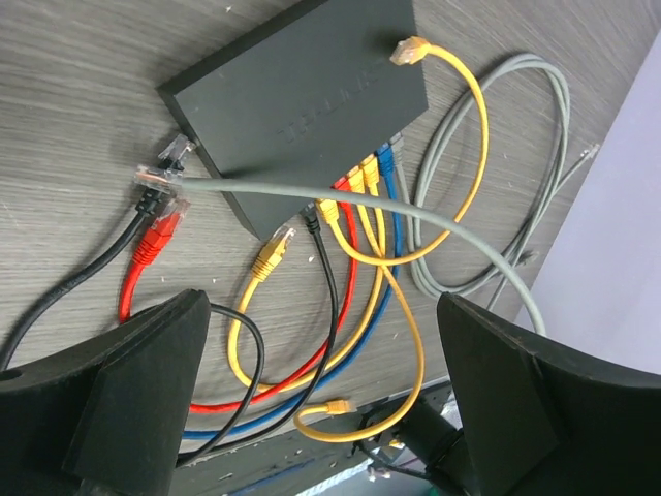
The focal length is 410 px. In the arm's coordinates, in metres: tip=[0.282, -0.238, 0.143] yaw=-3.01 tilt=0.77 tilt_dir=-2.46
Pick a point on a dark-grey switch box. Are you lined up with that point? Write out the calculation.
Dark-grey switch box: pixel (300, 98)
Where the gripper would land if lowered straight down: (191, 204)
Offset right in the picture ~ 0.064 m
Offset up in the picture ~ 0.052 m
Picture right, in the arm's axes = (cos(yaw), sin(yaw)) = (cos(-3.01), sin(-3.01)) = (-0.991, -0.131)
Picture up, in the arm's axes = (-sin(yaw), cos(yaw)) = (0.131, -0.991)
Move = offset right * picture right + offset up * picture up = 0.064 * (-0.991, -0.131) + 0.052 * (0.131, -0.991) = (-0.057, -0.060) m
Target = tip + move = (0.282, -0.238) + (-0.057, -0.060) = (0.225, -0.298) m
Length of the move = sqrt((-0.057)**2 + (-0.060)**2) = 0.083 m
Lined up (within 0.02 m)? 0.083 >= 0.02, so no
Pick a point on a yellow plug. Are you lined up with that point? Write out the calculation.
Yellow plug: pixel (272, 253)
Where the gripper would land if lowered straight down: (191, 204)
Offset right in the picture ~ 0.048 m
Offset up in the picture ~ -0.048 m
Picture right, in the arm's axes = (cos(yaw), sin(yaw)) = (cos(-3.01), sin(-3.01)) = (-0.991, -0.131)
Picture up, in the arm's axes = (-sin(yaw), cos(yaw)) = (0.131, -0.991)
Move = offset right * picture right + offset up * picture up = 0.048 * (-0.991, -0.131) + (-0.048) * (0.131, -0.991) = (-0.054, 0.041) m
Target = tip + move = (0.282, -0.238) + (-0.054, 0.041) = (0.228, -0.197) m
Length of the move = sqrt((-0.054)**2 + 0.041**2) = 0.068 m
Lined up (within 0.02 m)? 0.068 >= 0.02, so no
